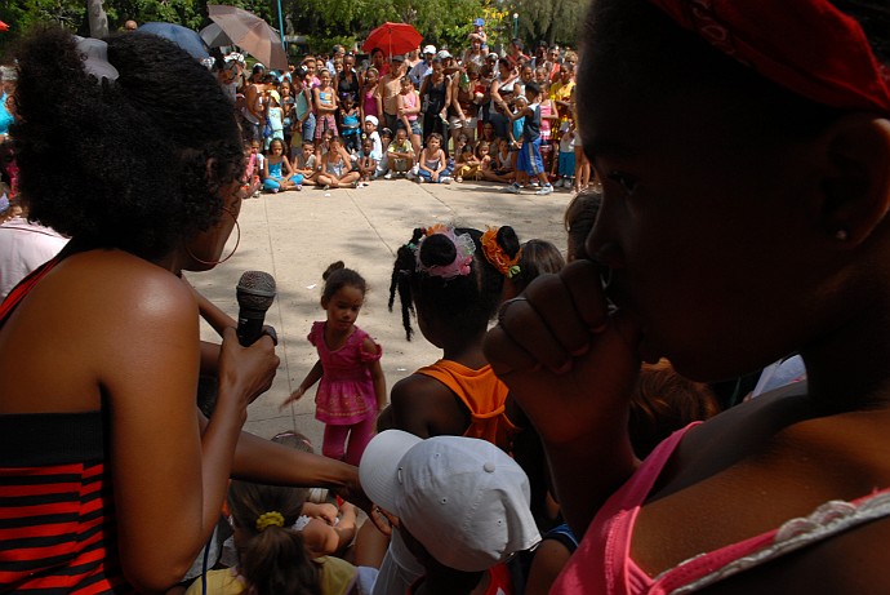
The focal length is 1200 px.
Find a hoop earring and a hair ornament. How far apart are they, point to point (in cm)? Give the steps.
Hoop earring: pixel (234, 249), depth: about 155.9 cm
Hair ornament: pixel (459, 257), depth: about 204.7 cm
Gap in the image plane: about 30.1 cm
Depth gap = 204.7 - 155.9 = 48.8 cm
Distance = sqrt(gap in the image plane^2 + depth gap^2) = sqrt(30.1^2 + 48.8^2) = 57.3 cm
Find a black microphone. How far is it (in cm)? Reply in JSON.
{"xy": [253, 305], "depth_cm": 155.6}
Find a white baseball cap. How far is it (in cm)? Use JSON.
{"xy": [452, 496], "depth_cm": 149.7}
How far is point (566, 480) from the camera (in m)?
1.12
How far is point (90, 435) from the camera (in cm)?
128.1
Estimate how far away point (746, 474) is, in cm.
98.7
